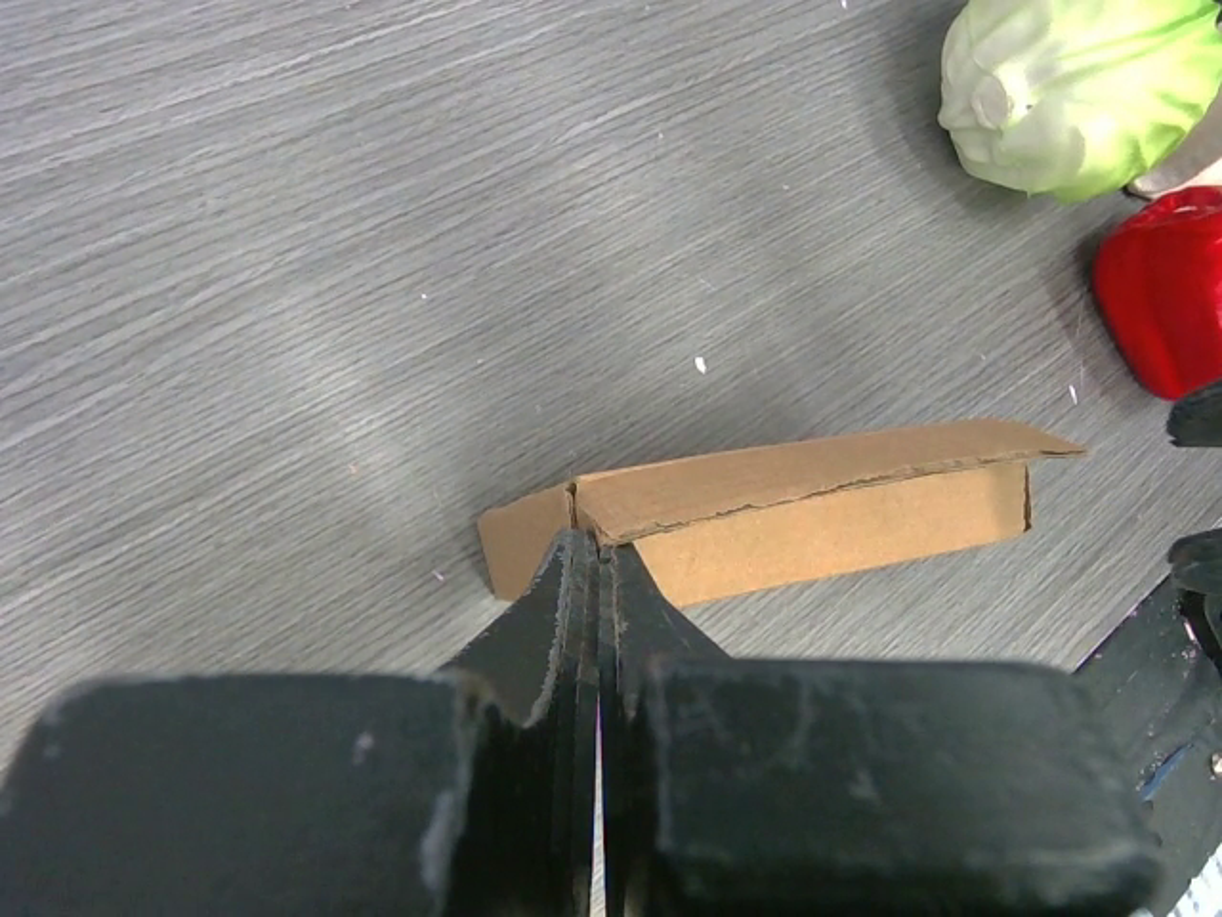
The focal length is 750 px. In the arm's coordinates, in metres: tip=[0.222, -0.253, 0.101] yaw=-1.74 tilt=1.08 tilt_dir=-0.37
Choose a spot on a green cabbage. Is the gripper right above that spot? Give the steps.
Green cabbage: at (1066, 94)
Spot straight below the gripper: (517, 563)
Error right in the picture ≈ 0.179 m
Error up in the picture ≈ 0.162 m
Picture right, in the arm's axes = (cos(yaw), sin(yaw)) = (cos(-1.74), sin(-1.74)) = (-0.168, -0.986)
Picture up, in the arm's axes = (-sin(yaw), cos(yaw)) = (0.986, -0.168)
Move = error right × picture right + error up × picture up = 0.179 × (-0.168, -0.986) + 0.162 × (0.986, -0.168) = (0.130, -0.204) m
Goal = tip + move = (0.222, -0.253) + (0.130, -0.204) = (0.352, -0.457) m
Length of the move = √(0.130² + (-0.204)²) = 0.242 m
Lined up (within 0.02 m)? 0.242 ≥ 0.02, so no
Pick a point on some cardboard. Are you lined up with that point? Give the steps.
Cardboard: at (728, 524)
Spot straight below the gripper: (517, 563)
Error right in the picture ≈ 0.029 m
Error up in the picture ≈ 0.006 m
Picture right, in the arm's axes = (cos(yaw), sin(yaw)) = (cos(-1.74), sin(-1.74)) = (-0.168, -0.986)
Picture up, in the arm's axes = (-sin(yaw), cos(yaw)) = (0.986, -0.168)
Move = error right × picture right + error up × picture up = 0.029 × (-0.168, -0.986) + 0.006 × (0.986, -0.168) = (0.001, -0.030) m
Goal = tip + move = (0.222, -0.253) + (0.001, -0.030) = (0.223, -0.283) m
Length of the move = √(0.001² + (-0.030)²) = 0.030 m
Lined up (within 0.02 m)? 0.030 ≥ 0.02, so no
